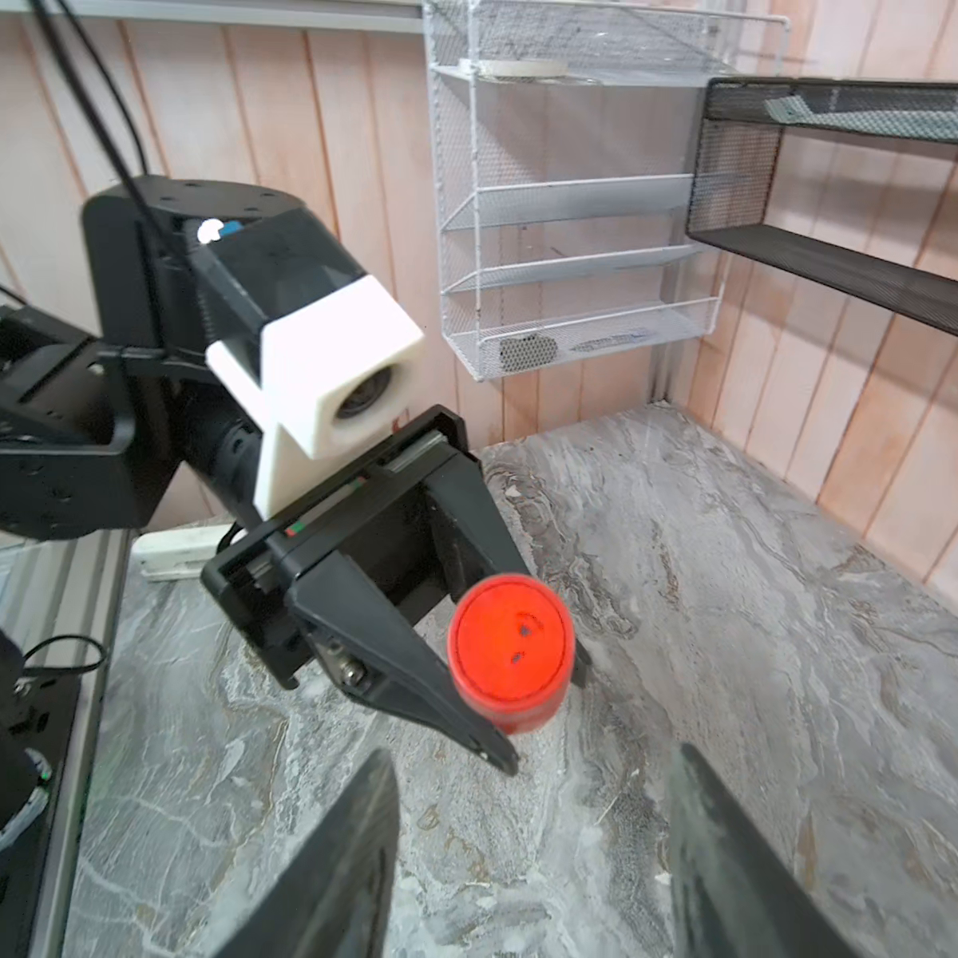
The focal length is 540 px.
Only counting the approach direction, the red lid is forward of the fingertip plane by four centimetres.
